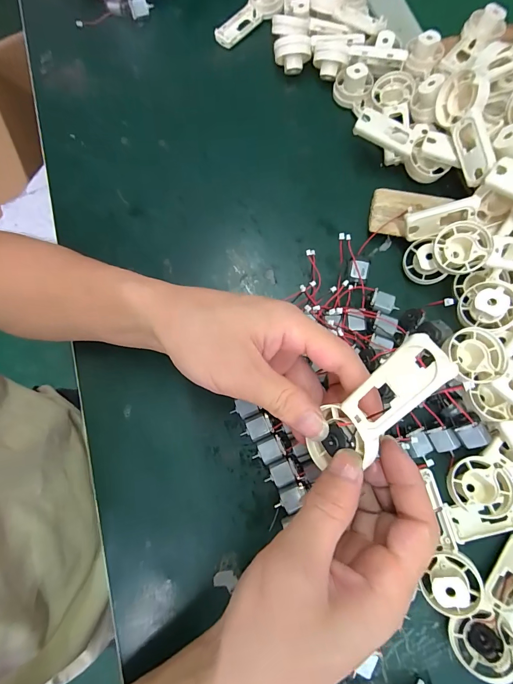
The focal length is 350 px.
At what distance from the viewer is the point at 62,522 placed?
0.32m

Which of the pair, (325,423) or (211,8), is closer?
(325,423)

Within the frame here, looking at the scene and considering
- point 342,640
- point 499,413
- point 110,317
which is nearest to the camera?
point 342,640

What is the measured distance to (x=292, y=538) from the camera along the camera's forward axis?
0.16 meters

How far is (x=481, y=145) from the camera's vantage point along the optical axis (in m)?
0.28

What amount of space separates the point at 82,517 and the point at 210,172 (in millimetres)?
374

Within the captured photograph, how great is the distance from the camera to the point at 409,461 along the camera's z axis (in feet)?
0.58

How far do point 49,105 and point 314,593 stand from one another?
0.52 m

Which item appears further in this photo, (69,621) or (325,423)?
(69,621)

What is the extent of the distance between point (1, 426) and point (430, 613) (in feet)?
1.18

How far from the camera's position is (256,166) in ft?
1.16

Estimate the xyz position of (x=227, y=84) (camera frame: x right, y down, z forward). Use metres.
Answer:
(-0.032, -0.285, 0.387)

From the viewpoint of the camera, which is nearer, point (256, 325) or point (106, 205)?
point (256, 325)

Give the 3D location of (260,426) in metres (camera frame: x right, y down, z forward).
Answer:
(0.004, 0.068, 0.276)

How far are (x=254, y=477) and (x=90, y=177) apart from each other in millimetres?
342

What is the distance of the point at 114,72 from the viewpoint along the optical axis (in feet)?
1.32

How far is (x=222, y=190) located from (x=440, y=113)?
21.1cm

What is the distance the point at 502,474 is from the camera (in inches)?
9.63

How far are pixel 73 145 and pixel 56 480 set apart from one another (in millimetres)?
345

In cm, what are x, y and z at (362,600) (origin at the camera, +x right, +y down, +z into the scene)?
(4.6, 11.2, 14.9)

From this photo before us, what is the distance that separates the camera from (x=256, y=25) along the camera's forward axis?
40.7cm

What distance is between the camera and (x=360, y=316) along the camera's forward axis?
0.945 ft

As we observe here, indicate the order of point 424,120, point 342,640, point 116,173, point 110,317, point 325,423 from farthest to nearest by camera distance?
point 116,173 > point 424,120 > point 110,317 > point 325,423 > point 342,640
